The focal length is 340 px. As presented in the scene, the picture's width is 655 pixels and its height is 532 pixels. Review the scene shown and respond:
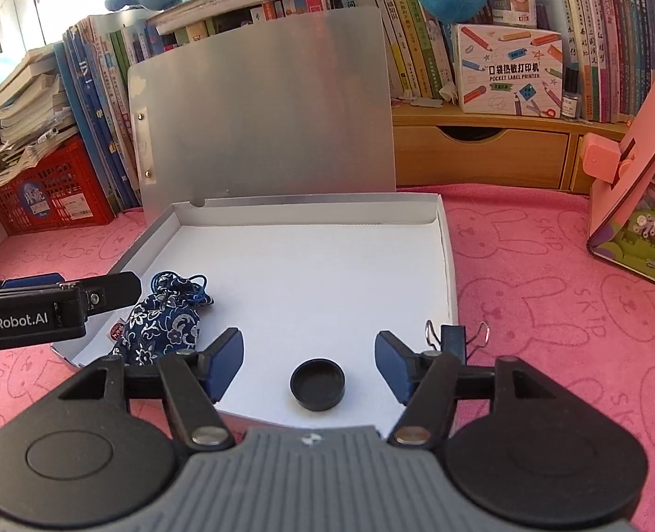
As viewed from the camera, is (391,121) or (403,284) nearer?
(403,284)

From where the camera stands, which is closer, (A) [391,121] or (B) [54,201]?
(A) [391,121]

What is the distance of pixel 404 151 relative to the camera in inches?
13.80

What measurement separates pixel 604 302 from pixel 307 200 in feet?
0.964

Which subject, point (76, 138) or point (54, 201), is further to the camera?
point (54, 201)

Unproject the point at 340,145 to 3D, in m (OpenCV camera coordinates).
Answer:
(0.014, -0.119, 0.329)

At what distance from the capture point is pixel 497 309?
24.1 centimetres

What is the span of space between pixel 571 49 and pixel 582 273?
0.779ft

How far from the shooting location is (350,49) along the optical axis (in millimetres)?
281

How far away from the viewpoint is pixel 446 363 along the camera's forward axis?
3.52 inches

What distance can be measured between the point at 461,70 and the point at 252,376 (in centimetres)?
33.7

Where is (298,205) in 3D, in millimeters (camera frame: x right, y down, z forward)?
(-29, -60, 340)

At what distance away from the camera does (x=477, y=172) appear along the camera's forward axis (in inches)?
13.56

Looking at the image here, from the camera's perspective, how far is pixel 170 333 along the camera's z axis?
0.747ft

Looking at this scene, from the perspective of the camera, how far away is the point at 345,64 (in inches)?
11.41

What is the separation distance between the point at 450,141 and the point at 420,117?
0.040 m

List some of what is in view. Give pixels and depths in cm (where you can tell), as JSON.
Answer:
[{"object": "black binder clip", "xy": [456, 336], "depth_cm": 18.7}, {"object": "box floor", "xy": [378, 282], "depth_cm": 27.5}, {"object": "small black round cap", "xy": [317, 384], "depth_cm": 20.6}, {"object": "pink toy house", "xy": [642, 180]}]

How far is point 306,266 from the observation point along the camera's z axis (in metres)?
0.302
